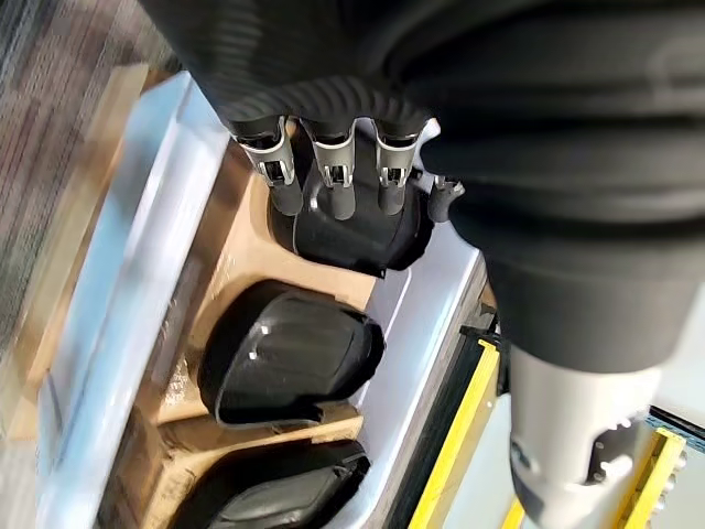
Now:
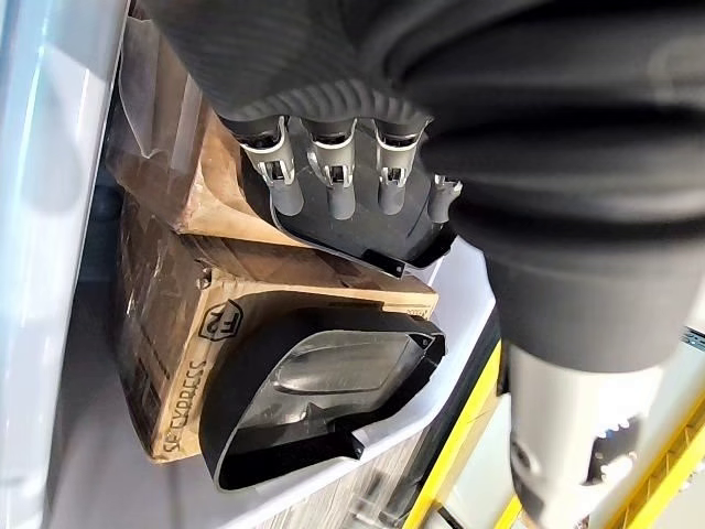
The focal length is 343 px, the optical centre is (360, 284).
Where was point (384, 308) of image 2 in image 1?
[313, 441]
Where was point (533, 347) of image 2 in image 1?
on the gripper
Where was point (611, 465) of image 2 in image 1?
on the gripper
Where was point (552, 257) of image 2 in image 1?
on the gripper
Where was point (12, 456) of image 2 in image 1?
out of view
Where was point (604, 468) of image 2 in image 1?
on the gripper
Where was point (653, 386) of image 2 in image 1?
on the gripper
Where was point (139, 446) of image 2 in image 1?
out of view
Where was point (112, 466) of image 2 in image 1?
out of view
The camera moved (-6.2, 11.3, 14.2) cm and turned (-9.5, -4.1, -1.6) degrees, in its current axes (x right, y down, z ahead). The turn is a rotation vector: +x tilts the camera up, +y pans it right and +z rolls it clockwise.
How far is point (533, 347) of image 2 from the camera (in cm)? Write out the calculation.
Match in image 1: it moves with the camera, so can't triangulate
Depth by eye ≈ 6.1 cm
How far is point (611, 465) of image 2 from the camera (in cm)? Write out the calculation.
Match in image 1: it moves with the camera, so can't triangulate
Depth by eye ≈ 6.5 cm
